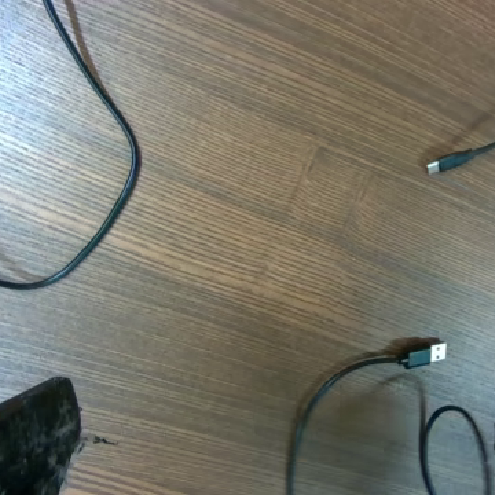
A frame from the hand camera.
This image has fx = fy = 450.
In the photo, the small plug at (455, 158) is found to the right of the gripper.
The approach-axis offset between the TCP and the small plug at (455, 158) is 20 cm.
